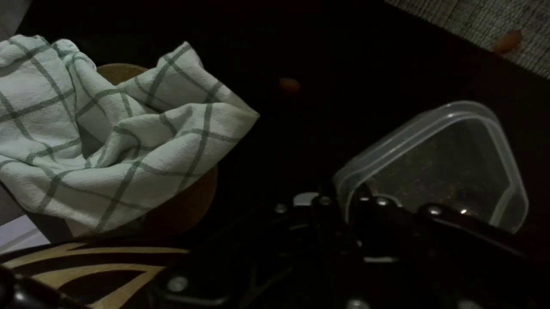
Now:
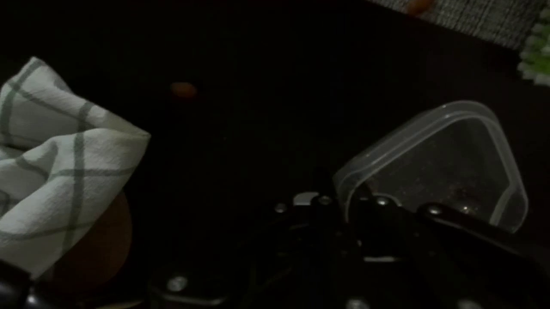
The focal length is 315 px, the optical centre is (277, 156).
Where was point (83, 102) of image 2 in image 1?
[216, 81]
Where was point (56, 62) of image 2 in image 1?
[193, 47]
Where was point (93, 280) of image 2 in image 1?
[172, 229]
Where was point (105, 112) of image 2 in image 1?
[229, 91]
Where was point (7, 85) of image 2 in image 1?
[163, 59]
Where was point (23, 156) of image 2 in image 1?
[165, 113]
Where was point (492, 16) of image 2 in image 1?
out of view
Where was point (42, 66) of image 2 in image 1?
[191, 49]
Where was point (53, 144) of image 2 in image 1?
[189, 108]
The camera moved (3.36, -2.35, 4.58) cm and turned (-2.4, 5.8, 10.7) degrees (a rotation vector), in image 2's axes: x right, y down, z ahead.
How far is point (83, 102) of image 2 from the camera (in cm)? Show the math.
Match in image 1: (216, 81)
Lens distortion: small
Corrected for the turn = (216, 81) rotated by (2.4, -5.8, -10.7) degrees = (167, 81)
Parallax in x = 167 - 83 = 84 px
Pixels from centre = 167 - 277 = -110 px
Depth = (focal length * move right - pixels from centre * move ahead) / parallax = (315 * 3.36 - (-110) * 4.58) / 84 = (1058.4 - (-503.8)) / 84 = 1562.2 / 84 = 18.6 cm
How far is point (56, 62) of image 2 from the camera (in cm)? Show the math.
Match in image 1: (193, 47)
Lens distortion: small
Corrected for the turn = (193, 47) rotated by (2.4, -5.8, -10.7) degrees = (135, 49)
Parallax in x = 135 - 56 = 79 px
Pixels from centre = 135 - 277 = -142 px
Depth = (focal length * move right - pixels from centre * move ahead) / parallax = (315 * 3.36 - (-142) * 4.58) / 79 = (1058.4 - (-650.36)) / 79 = 1708.76 / 79 = 21.6 cm
